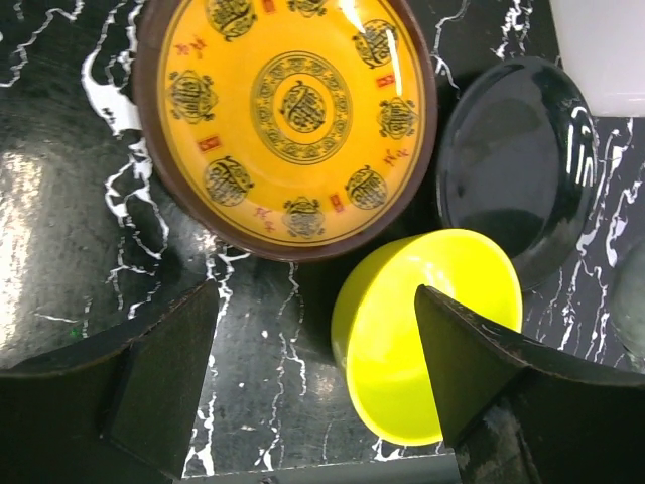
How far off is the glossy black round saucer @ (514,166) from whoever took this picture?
0.271 metres
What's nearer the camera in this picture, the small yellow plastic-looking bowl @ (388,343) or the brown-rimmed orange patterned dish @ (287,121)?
the brown-rimmed orange patterned dish
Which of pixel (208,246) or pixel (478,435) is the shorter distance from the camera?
pixel (478,435)
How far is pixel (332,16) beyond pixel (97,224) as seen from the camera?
0.026 metres
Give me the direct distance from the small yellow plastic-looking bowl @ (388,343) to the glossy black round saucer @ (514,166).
0.151 metres
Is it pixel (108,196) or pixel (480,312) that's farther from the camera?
pixel (480,312)
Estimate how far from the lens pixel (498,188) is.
0.268 metres
